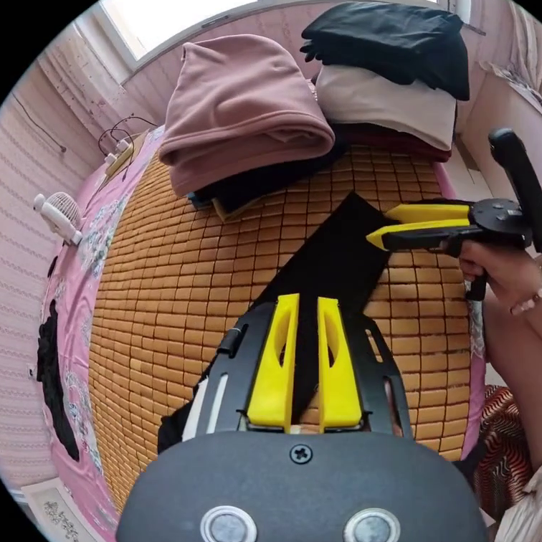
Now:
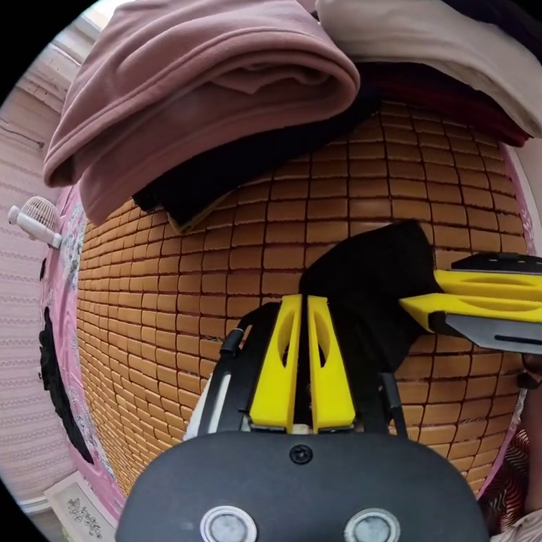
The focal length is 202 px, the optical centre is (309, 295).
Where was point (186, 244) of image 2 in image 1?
[225, 229]
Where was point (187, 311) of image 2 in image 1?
[223, 270]
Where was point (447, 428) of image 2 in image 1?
[412, 336]
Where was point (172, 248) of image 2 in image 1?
[214, 231]
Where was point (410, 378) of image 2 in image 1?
[376, 297]
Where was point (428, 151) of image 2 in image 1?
[379, 174]
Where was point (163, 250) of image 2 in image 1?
[205, 233]
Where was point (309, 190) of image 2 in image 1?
[308, 197]
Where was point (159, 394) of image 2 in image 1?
[184, 340]
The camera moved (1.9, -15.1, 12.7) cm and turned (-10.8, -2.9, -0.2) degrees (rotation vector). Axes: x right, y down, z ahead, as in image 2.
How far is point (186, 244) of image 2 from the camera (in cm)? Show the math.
Match in image 1: (225, 229)
Lens distortion: too large to triangulate
Depth: about 27.2 cm
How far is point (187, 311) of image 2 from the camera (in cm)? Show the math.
Match in image 1: (223, 270)
Lens distortion: too large to triangulate
Depth: about 26.3 cm
